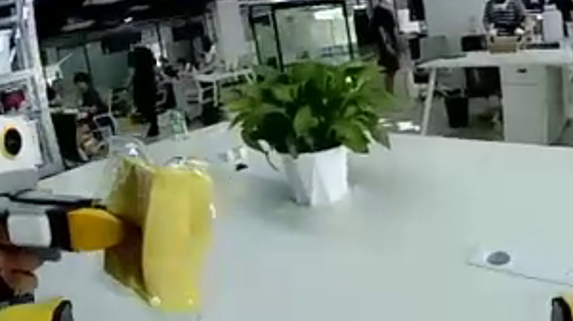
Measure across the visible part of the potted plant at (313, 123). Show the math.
Actual span ~ 29.0 cm
Endpoints: (279, 154), (376, 67)
Apparent span = sqrt((376 - 279)**2 + (154 - 67)**2) = 130 px
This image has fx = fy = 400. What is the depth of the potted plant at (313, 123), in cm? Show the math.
Distance = focal length * actual span / apparent span = 400 * 29.0 / 130 = 89.2 cm
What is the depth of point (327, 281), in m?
0.605
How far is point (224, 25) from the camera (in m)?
5.669
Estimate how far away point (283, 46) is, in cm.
560.2
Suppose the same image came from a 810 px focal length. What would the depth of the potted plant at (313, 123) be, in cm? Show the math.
Distance = focal length * actual span / apparent span = 810 * 29.0 / 130 = 180.7 cm
